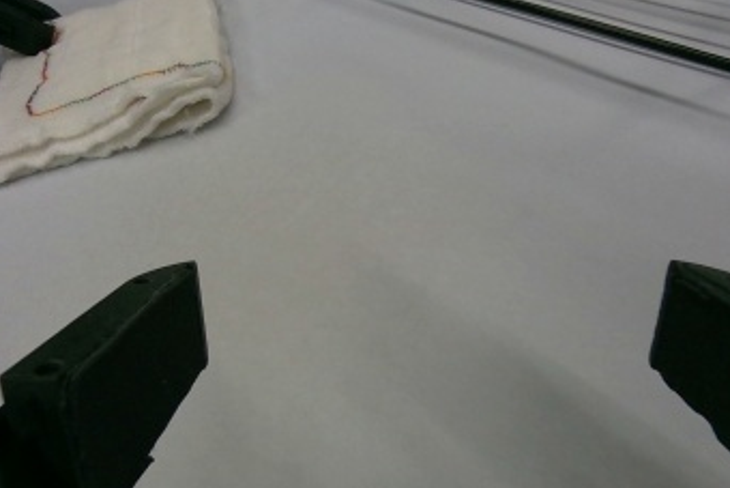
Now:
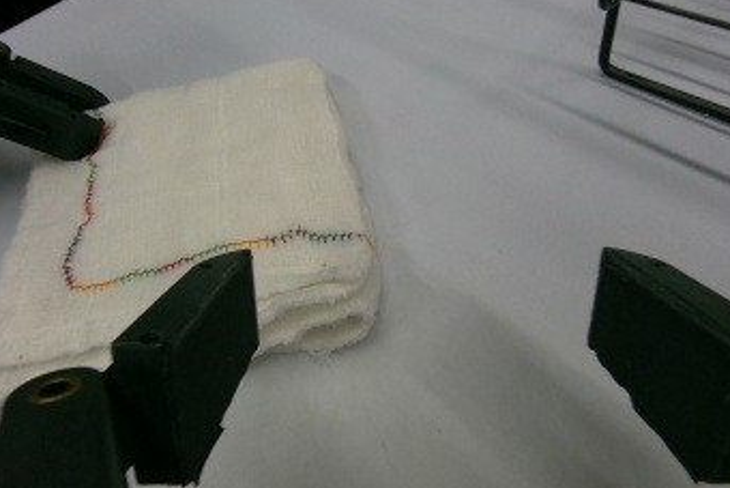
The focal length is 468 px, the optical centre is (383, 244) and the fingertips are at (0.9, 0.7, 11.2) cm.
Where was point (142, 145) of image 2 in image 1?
[82, 37]
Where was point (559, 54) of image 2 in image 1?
out of view
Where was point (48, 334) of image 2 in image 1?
[15, 137]
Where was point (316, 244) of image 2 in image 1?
[189, 70]
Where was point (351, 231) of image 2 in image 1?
[210, 59]
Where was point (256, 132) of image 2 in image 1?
[159, 20]
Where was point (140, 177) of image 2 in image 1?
[79, 53]
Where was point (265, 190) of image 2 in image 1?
[161, 48]
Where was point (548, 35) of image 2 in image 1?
out of view
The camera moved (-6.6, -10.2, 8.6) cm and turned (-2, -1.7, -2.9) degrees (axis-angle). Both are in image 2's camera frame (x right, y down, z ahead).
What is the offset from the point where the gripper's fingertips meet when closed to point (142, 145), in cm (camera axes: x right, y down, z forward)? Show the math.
Match in image 1: (82, 37)
Lens distortion: small
Without the rotation = (82, 37) rotated by (2, 1.7, 2.9) degrees = (108, 6)
Disparity in y = 6 - 145 = -139 px
Pixels from centre = 6 - 244 = -238 px
Depth = (focal length * move down - pixels from centre * move ahead) / disparity = (468 * (-10.2) - (-238) * 8.6) / (-139) = (-4773.6 - (-2046.8)) / (-139) = -2726.8 / (-139) = 19.6 cm
Right of the camera = (x - centre x) * depth / focal length = (142 - 383) * 19.6 / 468 = -10.1 cm
Down from the camera = (y - centre y) * depth / focal length = (145 - 244) * 19.6 / 468 = -4.1 cm
From the fingertips = (right, down, depth) - fingertips = (-10.1, -4.1, 19.6) - (0.9, 0.7, 11.2) = (-11.0, -4.8, 8.4) cm
Between the fingers? no
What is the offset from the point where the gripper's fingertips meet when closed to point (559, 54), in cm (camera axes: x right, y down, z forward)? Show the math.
Match in image 1: out of view, so can't triangulate
Estimated depth: about 20.1 cm
Right of the camera = (x - centre x) * depth / focal length = (559 - 383) * 20.1 / 468 = 7.6 cm
Down from the camera = (y - centre y) * depth / focal length = (54 - 244) * 20.1 / 468 = -8.2 cm
From the fingertips = (right, down, depth) - fingertips = (7.6, -8.2, 20.1) - (0.9, 0.7, 11.2) = (6.7, -8.9, 8.9) cm
Between the fingers? no
